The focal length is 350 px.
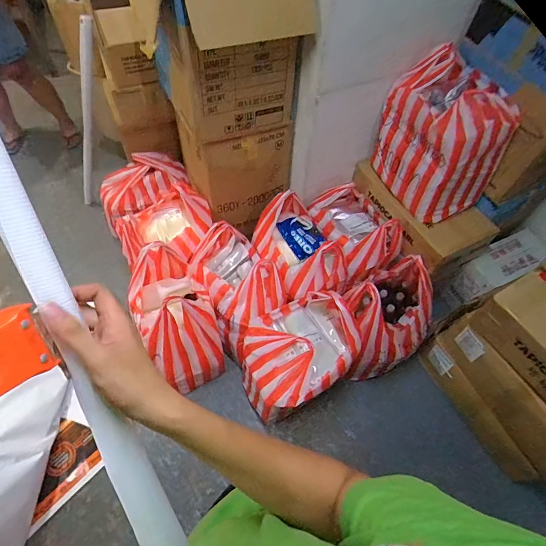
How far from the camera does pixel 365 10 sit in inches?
43.10

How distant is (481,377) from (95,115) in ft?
7.549

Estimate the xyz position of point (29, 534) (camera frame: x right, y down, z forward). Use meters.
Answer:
(-0.840, 0.901, 1.219)

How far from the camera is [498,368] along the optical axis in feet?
3.895

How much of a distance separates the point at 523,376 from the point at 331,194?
920 millimetres

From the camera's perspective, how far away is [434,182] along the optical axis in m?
1.228

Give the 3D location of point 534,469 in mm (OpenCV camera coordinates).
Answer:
(920, 690, 1243)

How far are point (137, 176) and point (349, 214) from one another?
100.6cm

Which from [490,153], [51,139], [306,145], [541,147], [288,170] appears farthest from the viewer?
[51,139]

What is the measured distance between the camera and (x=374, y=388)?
1.528 m

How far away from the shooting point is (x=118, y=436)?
1.236ft

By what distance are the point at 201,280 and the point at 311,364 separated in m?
0.532

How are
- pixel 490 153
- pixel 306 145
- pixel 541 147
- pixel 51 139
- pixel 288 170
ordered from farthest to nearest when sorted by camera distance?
pixel 51 139
pixel 288 170
pixel 306 145
pixel 490 153
pixel 541 147

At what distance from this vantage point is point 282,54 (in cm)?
112.7

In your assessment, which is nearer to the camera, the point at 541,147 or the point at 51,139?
the point at 541,147

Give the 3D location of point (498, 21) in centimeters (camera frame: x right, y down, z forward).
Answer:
(71.4, -79.7, 112.0)

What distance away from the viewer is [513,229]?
193.3cm

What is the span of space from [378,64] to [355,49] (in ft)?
0.347

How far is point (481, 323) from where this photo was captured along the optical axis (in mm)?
1172

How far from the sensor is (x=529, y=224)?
5.716ft

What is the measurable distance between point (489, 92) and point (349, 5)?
1.709ft

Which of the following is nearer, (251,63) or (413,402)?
(251,63)

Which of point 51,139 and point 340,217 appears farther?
point 51,139
